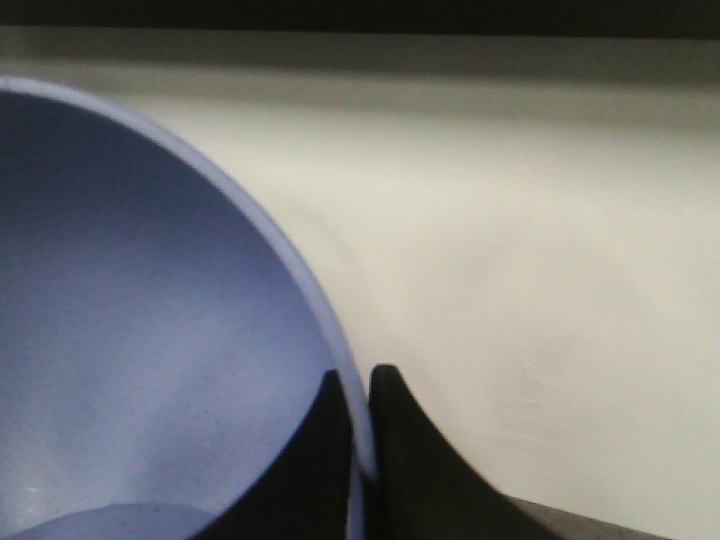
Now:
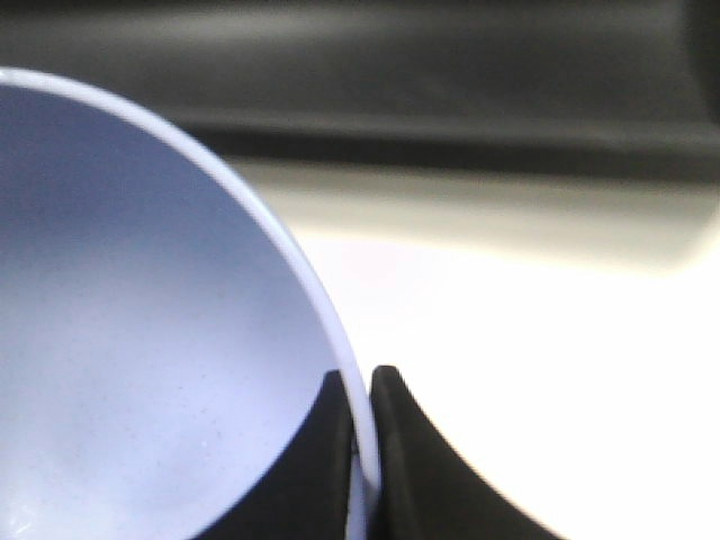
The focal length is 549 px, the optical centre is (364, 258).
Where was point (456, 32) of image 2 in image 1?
out of view
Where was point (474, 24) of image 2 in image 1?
out of view
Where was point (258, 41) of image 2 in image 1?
out of view
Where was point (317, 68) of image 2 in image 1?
out of view
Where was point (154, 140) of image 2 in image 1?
moved
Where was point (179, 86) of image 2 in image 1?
out of view
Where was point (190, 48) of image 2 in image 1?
out of view
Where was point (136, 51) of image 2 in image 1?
out of view
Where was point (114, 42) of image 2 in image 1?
out of view
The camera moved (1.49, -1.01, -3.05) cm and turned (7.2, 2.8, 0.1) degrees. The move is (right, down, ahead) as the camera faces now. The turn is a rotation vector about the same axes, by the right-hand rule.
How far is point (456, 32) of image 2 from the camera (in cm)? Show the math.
Match in image 1: out of view, so can't triangulate
Estimated depth: about 28.2 cm
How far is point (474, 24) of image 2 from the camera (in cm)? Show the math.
Match in image 1: out of view, so can't triangulate
Estimated depth: about 28.0 cm
